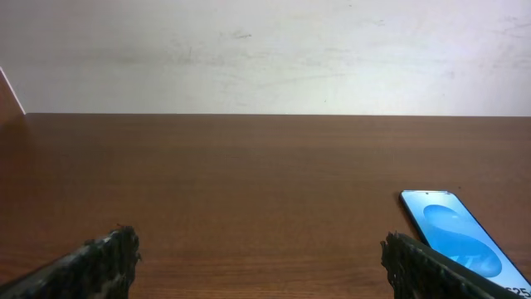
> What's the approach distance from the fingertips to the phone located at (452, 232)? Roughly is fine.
Roughly 0.16 m.
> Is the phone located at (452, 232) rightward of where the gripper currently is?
Yes
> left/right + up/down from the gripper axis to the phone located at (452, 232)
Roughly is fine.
0.22 m to the right, 0.15 m down.
